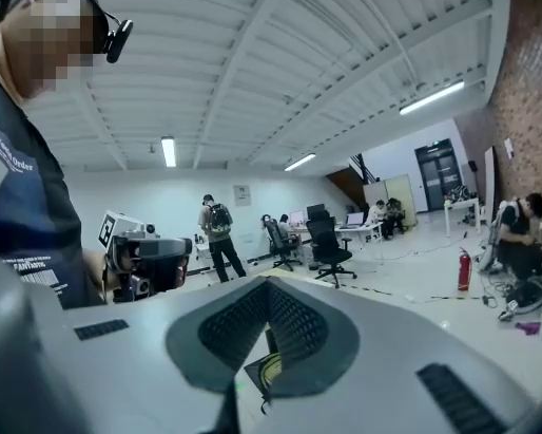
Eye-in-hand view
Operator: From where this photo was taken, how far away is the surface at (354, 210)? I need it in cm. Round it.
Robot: Along the camera's viewing axis, the surface at (354, 210) is 685 cm out.
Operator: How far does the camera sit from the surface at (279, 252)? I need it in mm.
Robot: The z-distance from the camera to the surface at (279, 252) is 3502 mm.
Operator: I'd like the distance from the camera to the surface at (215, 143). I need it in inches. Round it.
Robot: From where the picture was taken, the surface at (215, 143) is about 128 in away.
